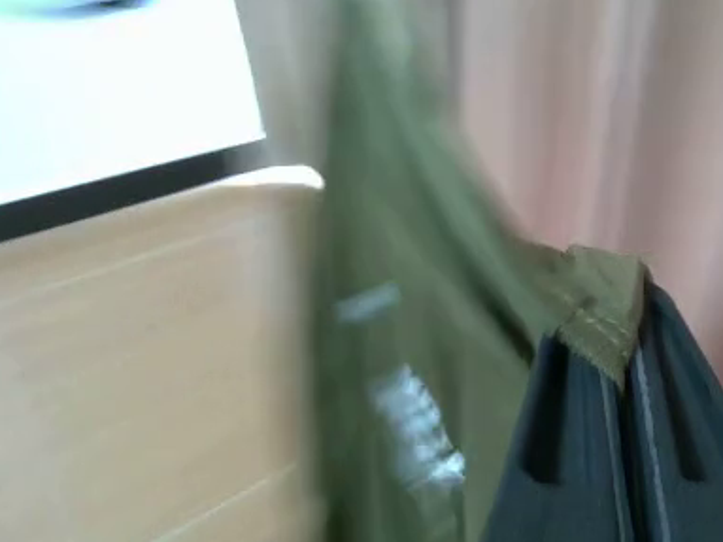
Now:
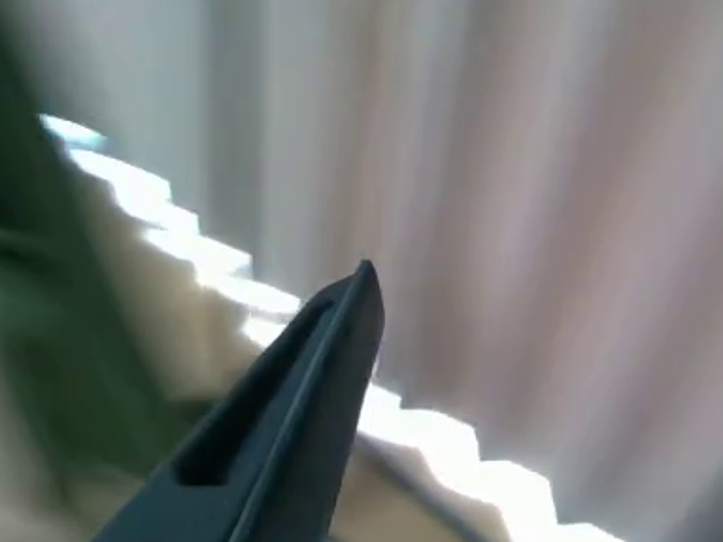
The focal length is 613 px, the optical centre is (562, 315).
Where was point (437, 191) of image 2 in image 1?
[616, 220]
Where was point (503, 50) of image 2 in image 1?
[677, 70]
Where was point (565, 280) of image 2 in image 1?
out of view
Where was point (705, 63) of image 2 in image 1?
out of view
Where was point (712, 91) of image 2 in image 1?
out of view
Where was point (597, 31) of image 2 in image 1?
out of view
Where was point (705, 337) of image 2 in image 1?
out of view
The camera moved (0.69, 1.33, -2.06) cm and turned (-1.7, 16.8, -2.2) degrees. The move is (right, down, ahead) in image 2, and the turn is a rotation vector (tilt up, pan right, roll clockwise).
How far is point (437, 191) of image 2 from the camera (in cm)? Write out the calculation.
Match in image 1: (616, 220)
Lens distortion: small
Corrected for the turn = (616, 220) rotated by (1.7, -16.8, 2.2) degrees = (438, 198)
Shift in y = 198 - 191 = 7 px, too small to triangulate
Depth by eye ~ 81.4 cm
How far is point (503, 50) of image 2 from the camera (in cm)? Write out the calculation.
Match in image 1: (677, 70)
Lens distortion: small
Corrected for the turn = (677, 70) rotated by (1.7, -16.8, 2.2) degrees = (506, 53)
Shift in x = 506 - 503 = 3 px, too small to triangulate
Depth by eye ~ 67.7 cm
